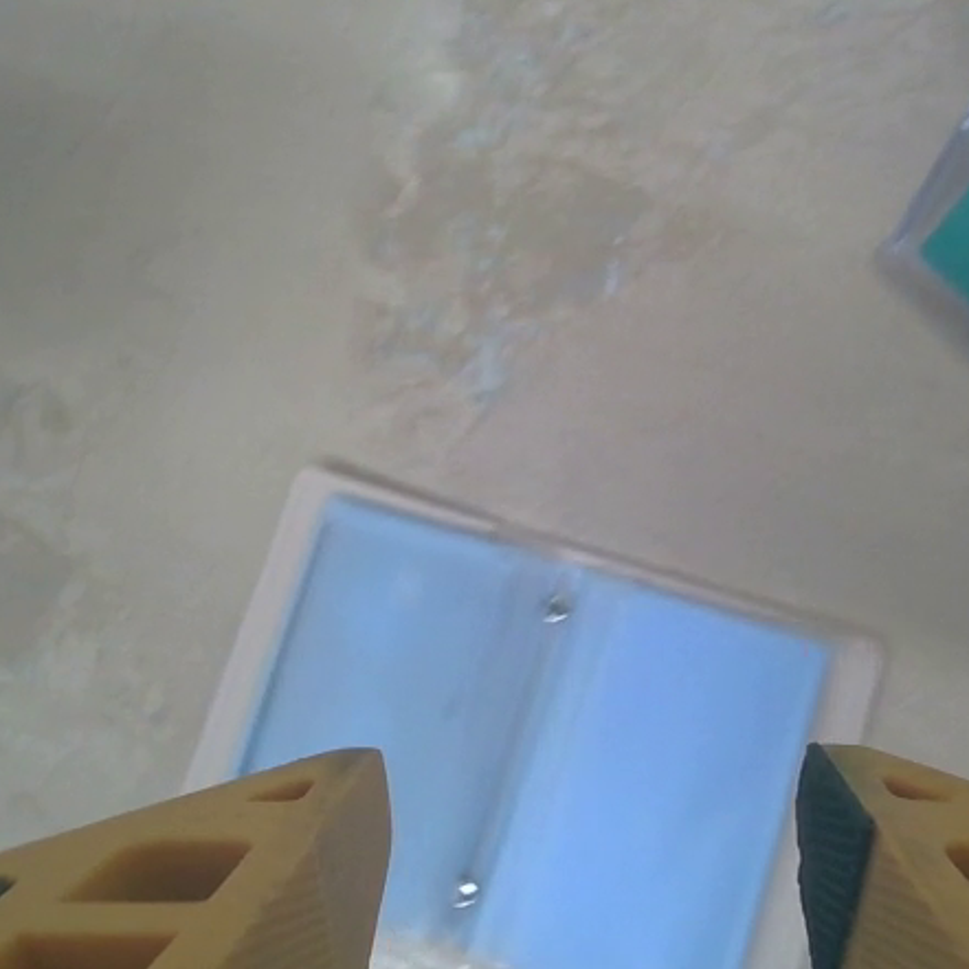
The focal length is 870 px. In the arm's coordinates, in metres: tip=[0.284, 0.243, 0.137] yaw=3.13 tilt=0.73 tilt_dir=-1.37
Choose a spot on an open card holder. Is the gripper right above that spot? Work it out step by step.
Open card holder: pixel (444, 658)
Where the gripper would land: (697, 735)
Error right in the image ≈ -0.065 m
Error up in the image ≈ 0.018 m
Image right, in the arm's axes = (cos(yaw), sin(yaw)) = (cos(3.13), sin(3.13)) = (-1.000, 0.012)
Image up, in the arm's axes = (-sin(yaw), cos(yaw)) = (-0.012, -1.000)
Move = error right * image right + error up * image up = -0.065 * (-1.000, 0.012) + 0.018 * (-0.012, -1.000) = (0.065, -0.019) m
Target = tip + move = (0.284, 0.243) + (0.065, -0.019) = (0.349, 0.224) m
Length of the move = sqrt(0.065^2 + (-0.019)^2) = 0.068 m
Lined up (within 0.02 m)? 0.068 >= 0.02, so no
